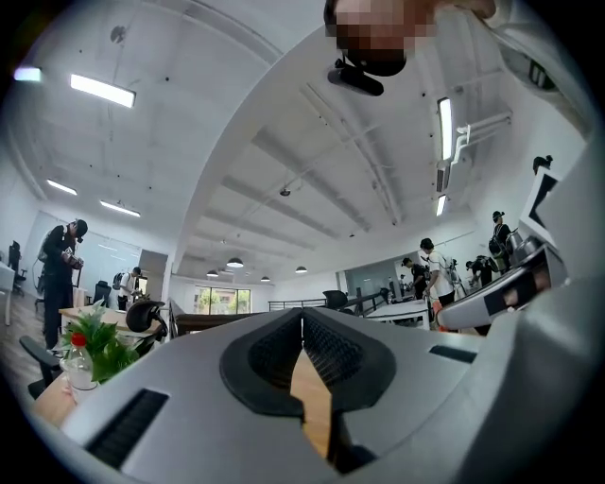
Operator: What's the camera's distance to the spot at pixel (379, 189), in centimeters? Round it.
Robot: 311 cm
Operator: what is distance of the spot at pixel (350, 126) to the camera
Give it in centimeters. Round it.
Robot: 179 cm
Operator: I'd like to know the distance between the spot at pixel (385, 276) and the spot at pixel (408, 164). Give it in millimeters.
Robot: 3995 mm
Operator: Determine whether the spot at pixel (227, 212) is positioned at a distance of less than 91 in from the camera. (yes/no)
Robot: no
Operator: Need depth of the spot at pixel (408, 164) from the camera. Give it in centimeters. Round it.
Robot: 257 cm
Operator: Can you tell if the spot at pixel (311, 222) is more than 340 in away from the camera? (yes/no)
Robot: no
